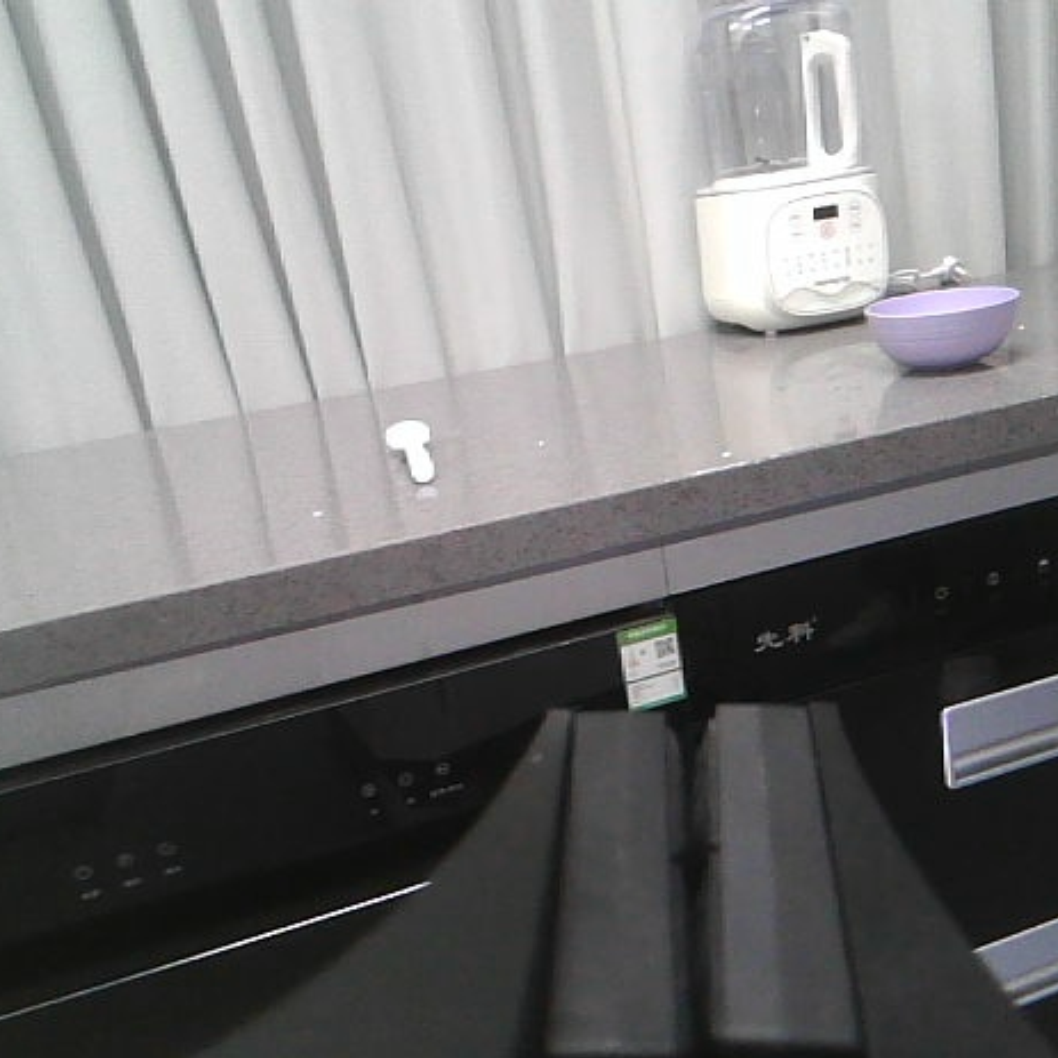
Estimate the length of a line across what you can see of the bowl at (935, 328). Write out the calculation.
Real size ≈ 11.8 cm
Endpoints: (874, 336), (1012, 320)
Size in the image = √((1012 − 874)² + (336 − 320)²) = 139 px
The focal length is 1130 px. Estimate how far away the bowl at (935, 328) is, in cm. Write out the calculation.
Depth = focal length × real size ÷ size in the image = 1130 × 11.8 ÷ 139 = 95.9 cm
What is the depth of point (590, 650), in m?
0.811
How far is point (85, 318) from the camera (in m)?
1.245
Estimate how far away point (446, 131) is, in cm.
132.0
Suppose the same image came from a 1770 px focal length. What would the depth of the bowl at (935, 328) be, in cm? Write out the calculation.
Depth = focal length × real size ÷ size in the image = 1770 × 11.8 ÷ 139 = 150.3 cm
